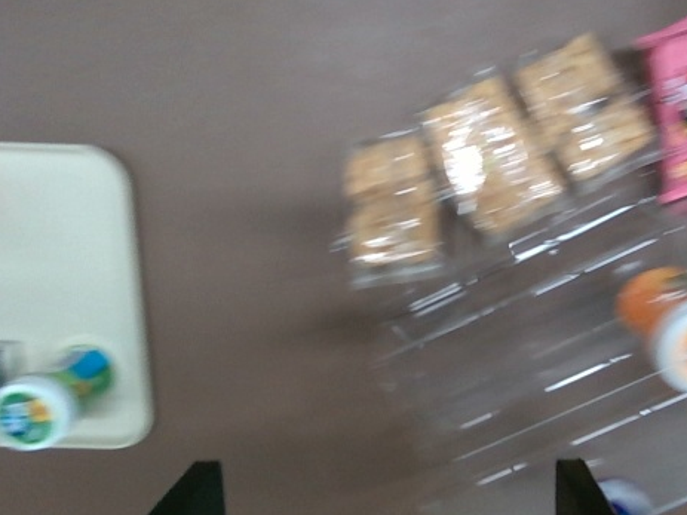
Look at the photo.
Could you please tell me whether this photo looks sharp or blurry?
The photo looks blurry, especially towards the right side.
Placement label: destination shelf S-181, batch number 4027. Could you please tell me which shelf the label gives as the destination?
The label gives shelf S-181 as the destination.
How far to go forward till I'm level with the green gum at pixel (37, 407)? In metres, please. Format: JSON
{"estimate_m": 0.253}
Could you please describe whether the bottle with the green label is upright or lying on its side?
Lying on its side
How far do I need to slide sideways to line up with the green gum at pixel (37, 407)? In metres, please. Format: JSON Positive means right.
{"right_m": -0.282}
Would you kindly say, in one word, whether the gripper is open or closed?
Open
